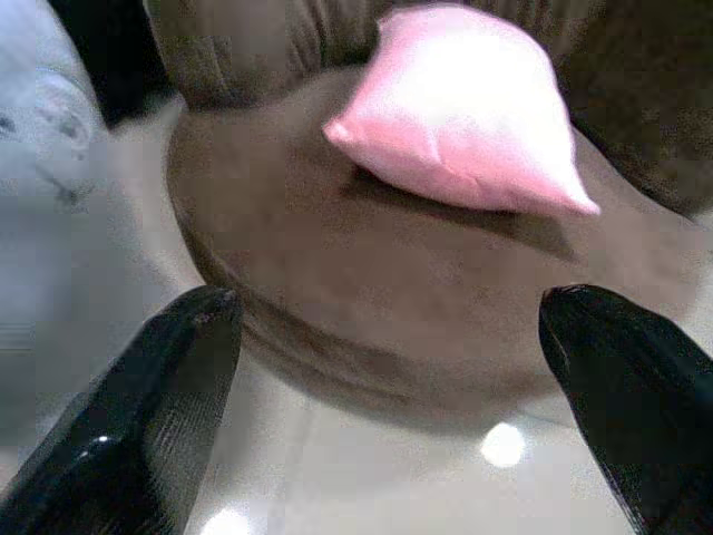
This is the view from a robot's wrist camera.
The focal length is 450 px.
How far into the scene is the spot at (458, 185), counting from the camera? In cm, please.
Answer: 48.7 centimeters
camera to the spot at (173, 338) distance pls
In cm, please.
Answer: 7.3 centimeters
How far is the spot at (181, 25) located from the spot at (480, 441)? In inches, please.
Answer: 31.7 inches
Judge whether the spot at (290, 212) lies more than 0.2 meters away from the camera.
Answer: Yes
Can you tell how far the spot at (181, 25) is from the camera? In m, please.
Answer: 0.555 meters
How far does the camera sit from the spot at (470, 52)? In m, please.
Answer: 0.523 meters
